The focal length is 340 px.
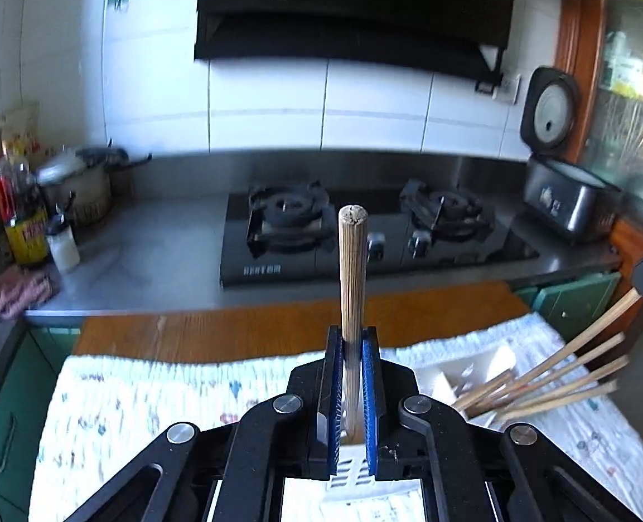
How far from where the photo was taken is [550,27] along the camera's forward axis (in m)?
0.82

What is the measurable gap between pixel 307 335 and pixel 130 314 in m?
0.30

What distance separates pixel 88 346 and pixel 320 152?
30.72 inches

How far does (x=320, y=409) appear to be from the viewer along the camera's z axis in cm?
8.0

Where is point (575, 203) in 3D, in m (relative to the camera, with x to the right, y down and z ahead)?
(0.696, -0.155, 0.752)

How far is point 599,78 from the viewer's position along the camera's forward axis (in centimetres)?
77.0

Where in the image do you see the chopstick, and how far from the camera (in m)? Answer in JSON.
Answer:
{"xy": [353, 290], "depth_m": 0.098}

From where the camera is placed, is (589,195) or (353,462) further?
(589,195)

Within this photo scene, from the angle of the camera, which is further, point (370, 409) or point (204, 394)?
point (204, 394)

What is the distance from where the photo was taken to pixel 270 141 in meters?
0.94

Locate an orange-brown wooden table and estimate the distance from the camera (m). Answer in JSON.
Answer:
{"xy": [248, 326], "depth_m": 0.505}

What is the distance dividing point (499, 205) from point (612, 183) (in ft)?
1.50

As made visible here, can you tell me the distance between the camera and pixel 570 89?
80.4cm

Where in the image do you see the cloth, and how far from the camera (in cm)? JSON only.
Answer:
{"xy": [138, 401], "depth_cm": 36.8}

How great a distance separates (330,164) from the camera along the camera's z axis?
0.99 meters

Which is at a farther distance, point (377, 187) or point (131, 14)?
point (377, 187)

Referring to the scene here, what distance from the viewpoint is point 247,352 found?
460 mm

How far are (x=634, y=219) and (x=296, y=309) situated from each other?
1057 millimetres

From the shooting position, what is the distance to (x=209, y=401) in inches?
15.14

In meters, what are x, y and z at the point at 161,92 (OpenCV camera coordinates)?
(-0.455, -0.458, 0.797)
